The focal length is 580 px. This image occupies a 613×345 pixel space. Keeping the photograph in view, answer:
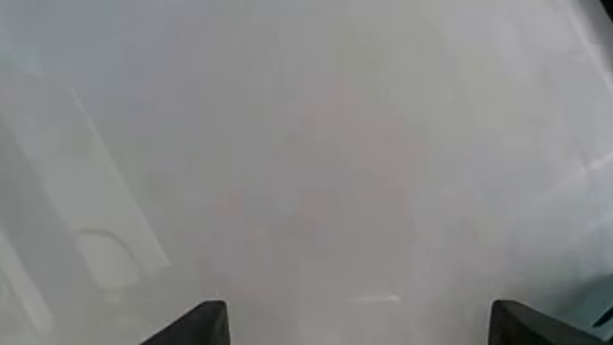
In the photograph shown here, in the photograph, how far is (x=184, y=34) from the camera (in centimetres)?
31.7

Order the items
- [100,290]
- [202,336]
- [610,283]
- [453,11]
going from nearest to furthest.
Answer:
[202,336]
[100,290]
[610,283]
[453,11]

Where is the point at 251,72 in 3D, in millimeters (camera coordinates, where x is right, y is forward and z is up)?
(-30, 320, 54)

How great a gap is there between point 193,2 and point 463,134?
16.8cm

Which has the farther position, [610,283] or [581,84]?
[581,84]

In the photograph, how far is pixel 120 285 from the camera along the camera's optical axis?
0.285 metres

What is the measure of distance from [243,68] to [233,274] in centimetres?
11.1

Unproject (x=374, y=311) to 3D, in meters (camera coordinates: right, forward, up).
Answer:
(0.037, 0.308, -0.076)

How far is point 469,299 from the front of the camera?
32.0cm

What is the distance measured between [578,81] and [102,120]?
280 millimetres

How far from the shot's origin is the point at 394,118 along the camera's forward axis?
0.332 metres

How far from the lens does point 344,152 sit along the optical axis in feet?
1.057

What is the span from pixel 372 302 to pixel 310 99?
0.383ft

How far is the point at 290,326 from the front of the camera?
11.72 inches

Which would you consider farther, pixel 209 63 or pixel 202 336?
pixel 209 63

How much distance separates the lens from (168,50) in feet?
1.028

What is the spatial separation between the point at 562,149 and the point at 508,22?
0.084m

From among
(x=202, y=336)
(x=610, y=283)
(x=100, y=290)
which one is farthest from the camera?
(x=610, y=283)

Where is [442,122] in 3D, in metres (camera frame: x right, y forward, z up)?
(0.078, 0.338, 0.028)

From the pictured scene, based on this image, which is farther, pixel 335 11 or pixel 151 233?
pixel 335 11

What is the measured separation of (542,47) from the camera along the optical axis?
0.361 metres

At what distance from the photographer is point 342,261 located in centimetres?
31.0

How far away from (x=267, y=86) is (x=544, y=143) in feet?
0.553
